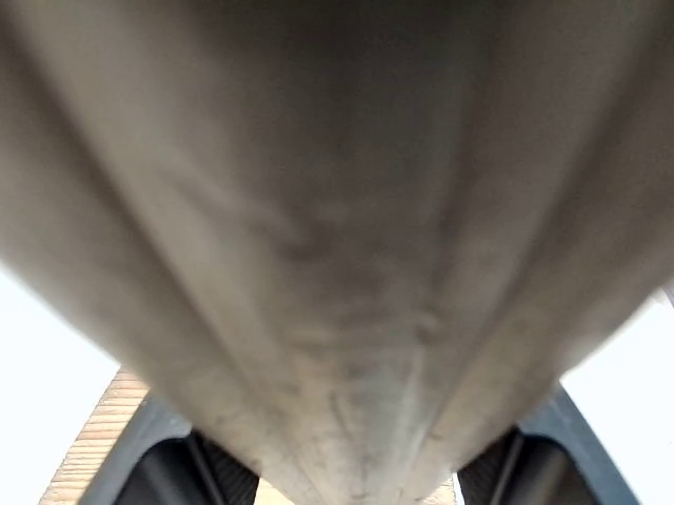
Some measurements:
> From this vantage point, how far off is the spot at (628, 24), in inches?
1.4
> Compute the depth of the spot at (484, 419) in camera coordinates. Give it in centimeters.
5.1
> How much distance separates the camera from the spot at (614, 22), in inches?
1.4
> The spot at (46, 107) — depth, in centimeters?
4.5
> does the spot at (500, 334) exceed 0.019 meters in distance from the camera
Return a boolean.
True
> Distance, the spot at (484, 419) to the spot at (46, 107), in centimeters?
8.0
